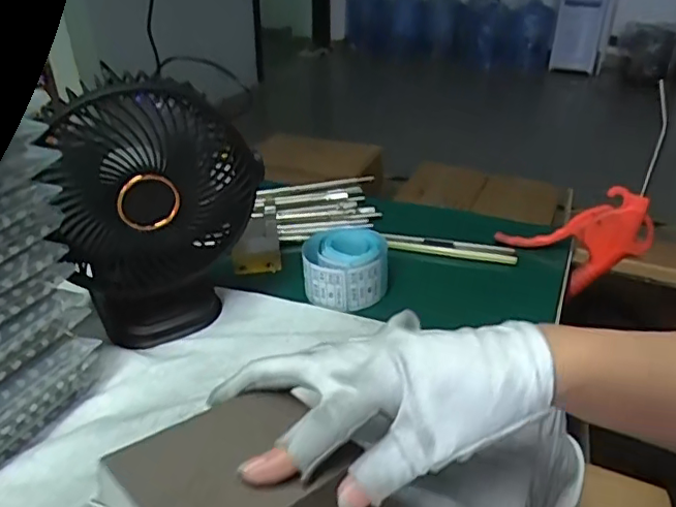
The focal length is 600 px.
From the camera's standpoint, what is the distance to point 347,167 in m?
1.34

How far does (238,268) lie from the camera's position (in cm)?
52.8

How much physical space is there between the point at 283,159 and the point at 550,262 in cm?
93.6

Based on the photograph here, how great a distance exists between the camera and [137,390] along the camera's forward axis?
399mm

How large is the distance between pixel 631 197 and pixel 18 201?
1.426ft

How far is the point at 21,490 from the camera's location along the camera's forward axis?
1.117 feet

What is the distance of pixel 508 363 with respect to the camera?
27.2cm

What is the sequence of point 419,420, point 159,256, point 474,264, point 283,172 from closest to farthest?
1. point 419,420
2. point 159,256
3. point 474,264
4. point 283,172

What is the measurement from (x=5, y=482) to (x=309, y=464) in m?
0.20

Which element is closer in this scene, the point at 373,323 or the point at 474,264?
the point at 373,323

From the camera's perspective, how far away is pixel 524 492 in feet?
1.08

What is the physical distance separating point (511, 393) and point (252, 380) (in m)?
0.13

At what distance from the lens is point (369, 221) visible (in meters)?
0.60

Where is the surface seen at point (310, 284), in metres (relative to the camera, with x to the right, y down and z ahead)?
(-0.022, 0.025, 0.476)

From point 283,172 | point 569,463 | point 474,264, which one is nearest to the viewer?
point 569,463

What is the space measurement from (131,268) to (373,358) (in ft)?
0.72

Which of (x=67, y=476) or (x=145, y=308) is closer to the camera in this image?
(x=67, y=476)

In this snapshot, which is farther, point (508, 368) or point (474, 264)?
point (474, 264)

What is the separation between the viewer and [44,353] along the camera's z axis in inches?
14.66

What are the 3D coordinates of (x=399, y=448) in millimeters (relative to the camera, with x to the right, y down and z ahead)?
(28, 88, 268)

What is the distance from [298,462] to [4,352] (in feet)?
0.63

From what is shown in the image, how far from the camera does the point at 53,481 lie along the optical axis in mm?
344

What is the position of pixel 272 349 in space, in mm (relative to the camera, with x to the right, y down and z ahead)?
(-47, 68, 427)
